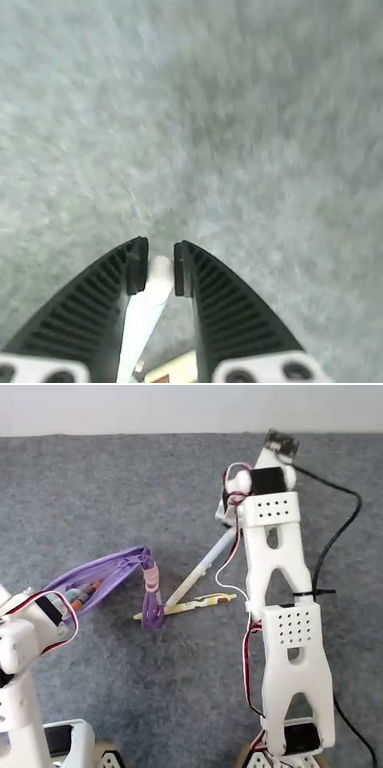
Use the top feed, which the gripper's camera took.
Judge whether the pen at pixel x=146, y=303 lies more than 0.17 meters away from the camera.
No

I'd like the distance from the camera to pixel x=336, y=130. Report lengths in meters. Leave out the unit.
0.164

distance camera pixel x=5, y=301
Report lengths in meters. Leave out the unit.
0.206

